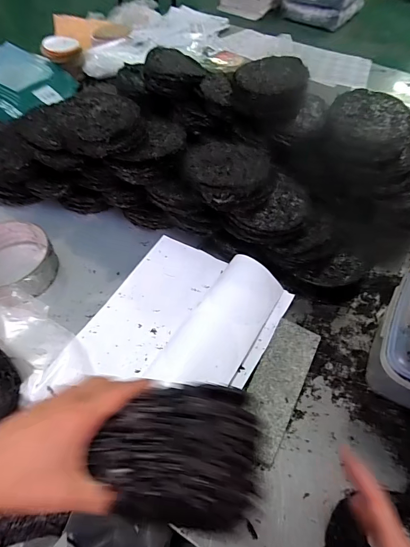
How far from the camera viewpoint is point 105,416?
287mm

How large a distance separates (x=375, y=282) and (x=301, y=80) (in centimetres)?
58.4

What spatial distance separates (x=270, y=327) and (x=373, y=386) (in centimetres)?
24.1

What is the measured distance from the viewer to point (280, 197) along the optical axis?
828 millimetres

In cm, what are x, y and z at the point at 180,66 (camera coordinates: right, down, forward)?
(-7.9, -65.5, 108.2)

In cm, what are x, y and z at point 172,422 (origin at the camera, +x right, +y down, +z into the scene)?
(-2.8, 12.9, 29.6)

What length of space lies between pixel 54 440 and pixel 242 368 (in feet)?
1.717

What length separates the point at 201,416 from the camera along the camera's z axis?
12.22 inches

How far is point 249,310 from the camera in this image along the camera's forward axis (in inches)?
29.82

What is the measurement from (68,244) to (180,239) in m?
0.309

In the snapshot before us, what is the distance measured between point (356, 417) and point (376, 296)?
1.043 ft

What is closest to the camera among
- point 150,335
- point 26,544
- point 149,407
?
point 149,407

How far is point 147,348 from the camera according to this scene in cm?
74.8

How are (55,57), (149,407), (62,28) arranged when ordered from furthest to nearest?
(62,28), (55,57), (149,407)

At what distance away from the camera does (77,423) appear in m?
0.273

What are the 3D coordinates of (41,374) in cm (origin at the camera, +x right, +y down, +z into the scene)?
(-33.5, 20.8, 70.3)

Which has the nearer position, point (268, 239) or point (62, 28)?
point (268, 239)

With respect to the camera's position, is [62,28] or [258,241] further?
[62,28]

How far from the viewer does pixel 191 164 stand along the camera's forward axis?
2.588 feet

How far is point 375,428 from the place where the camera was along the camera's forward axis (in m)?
0.707

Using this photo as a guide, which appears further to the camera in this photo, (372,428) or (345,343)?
(345,343)

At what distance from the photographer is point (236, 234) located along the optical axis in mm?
810

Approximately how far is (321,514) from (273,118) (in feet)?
3.015
